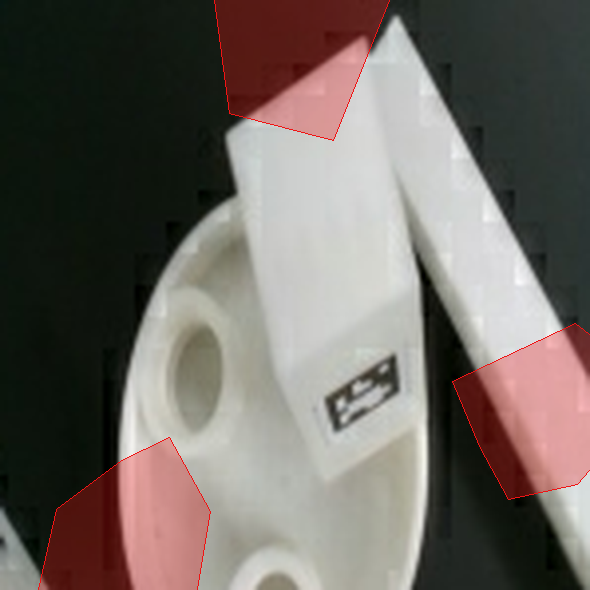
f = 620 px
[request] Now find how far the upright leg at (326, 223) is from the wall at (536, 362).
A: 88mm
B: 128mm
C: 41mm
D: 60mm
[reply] A
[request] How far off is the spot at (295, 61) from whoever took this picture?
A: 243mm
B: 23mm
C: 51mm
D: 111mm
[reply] A
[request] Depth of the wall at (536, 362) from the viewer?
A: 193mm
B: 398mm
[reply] A
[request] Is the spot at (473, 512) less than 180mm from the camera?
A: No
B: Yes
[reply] A
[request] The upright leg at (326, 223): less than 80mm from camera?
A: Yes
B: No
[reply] B
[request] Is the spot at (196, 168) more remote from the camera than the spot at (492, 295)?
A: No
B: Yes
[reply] B
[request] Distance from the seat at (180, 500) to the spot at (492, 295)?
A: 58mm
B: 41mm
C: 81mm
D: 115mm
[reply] D
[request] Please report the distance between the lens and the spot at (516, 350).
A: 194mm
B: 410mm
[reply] A
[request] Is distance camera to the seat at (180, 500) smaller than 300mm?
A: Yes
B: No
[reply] A
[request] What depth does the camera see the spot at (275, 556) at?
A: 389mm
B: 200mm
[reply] B
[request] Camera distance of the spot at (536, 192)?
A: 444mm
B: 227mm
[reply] B
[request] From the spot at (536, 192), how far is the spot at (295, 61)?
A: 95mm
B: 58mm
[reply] A
